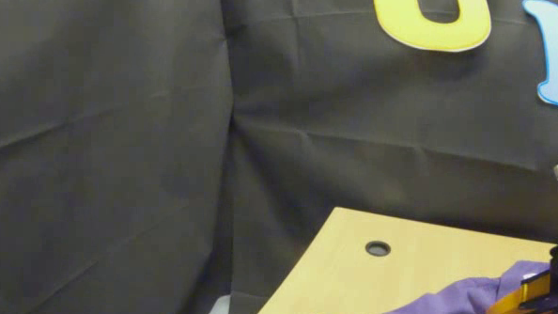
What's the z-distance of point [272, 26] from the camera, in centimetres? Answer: 88.7 centimetres or so.
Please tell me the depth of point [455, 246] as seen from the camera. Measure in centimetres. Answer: 64.5 centimetres, roughly.
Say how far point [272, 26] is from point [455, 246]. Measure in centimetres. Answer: 88.7 centimetres or so.
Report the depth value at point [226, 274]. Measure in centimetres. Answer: It's 113.3 centimetres away.
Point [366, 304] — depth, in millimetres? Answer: Looks like 493 millimetres.
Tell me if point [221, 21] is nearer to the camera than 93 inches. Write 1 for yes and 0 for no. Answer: 1
